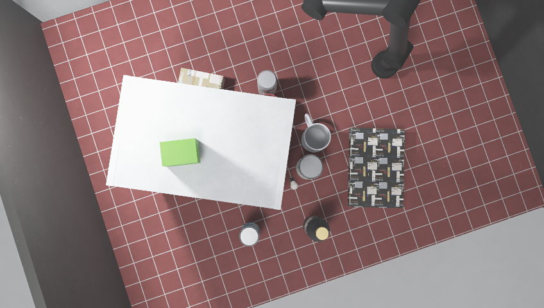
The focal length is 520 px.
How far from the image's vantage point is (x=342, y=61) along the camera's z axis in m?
1.516

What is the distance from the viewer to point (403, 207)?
1.466 metres

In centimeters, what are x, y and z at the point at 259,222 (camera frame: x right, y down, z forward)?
(-3.6, 19.7, 148.8)

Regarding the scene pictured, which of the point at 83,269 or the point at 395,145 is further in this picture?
the point at 395,145

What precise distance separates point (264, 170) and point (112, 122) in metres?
0.672

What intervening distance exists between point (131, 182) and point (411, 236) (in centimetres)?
84.7

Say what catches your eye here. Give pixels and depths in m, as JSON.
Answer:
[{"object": "block", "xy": [179, 152], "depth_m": 0.964}, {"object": "can", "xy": [309, 167], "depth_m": 1.376}, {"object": "book", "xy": [376, 167], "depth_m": 1.471}, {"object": "mug", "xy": [315, 136], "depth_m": 1.499}]

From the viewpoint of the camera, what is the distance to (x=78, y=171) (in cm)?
141.3

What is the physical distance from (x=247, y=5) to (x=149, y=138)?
2.206 feet

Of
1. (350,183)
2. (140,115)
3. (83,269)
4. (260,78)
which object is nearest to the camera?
(140,115)

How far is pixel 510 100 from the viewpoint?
59.68 inches

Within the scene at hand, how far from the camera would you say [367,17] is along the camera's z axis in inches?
60.00

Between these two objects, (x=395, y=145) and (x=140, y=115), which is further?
(x=395, y=145)

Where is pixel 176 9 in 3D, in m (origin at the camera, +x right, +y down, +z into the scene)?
(-0.279, -0.421, 1.518)

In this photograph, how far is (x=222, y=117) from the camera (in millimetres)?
1014

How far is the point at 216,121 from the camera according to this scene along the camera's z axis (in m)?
1.013

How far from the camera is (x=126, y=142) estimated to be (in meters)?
1.009

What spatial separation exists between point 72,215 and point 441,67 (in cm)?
108.8
